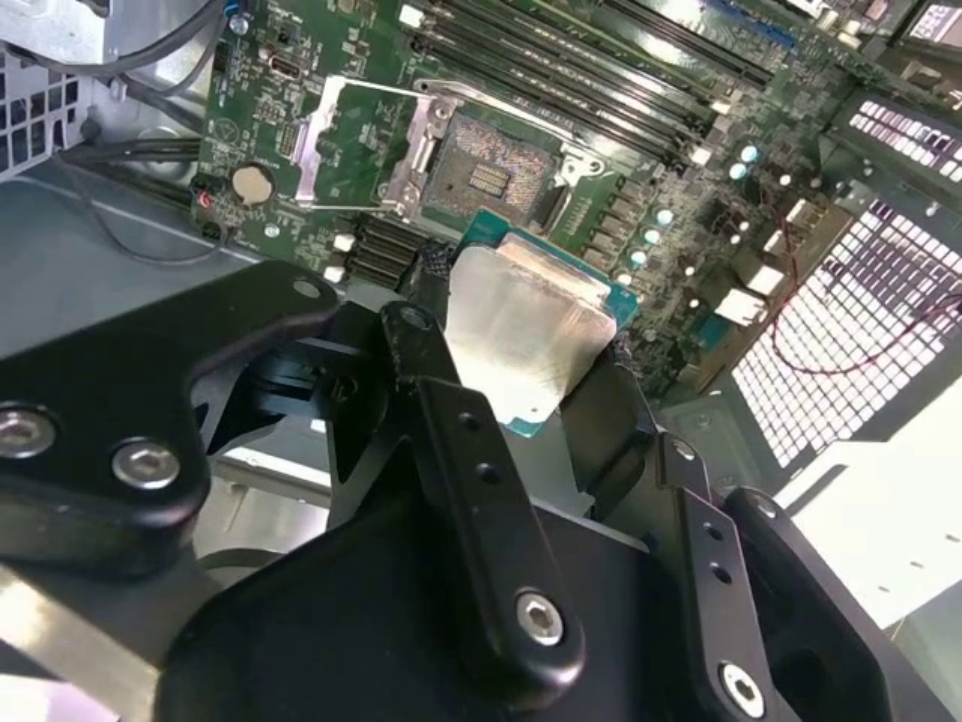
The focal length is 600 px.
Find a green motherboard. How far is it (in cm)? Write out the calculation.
Pixel: (636, 131)
Edges: (236, 28), (771, 219)
Size in pixels = √((771 - 236)² + (219 - 28)²) = 568 px
Physical size ≈ 28.1 cm
Depth = focal length · physical size / size in pixels = 600 · 28.1 / 568 = 29.7 cm
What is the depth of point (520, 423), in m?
0.155
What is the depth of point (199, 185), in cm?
30.0
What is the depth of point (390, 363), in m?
0.099
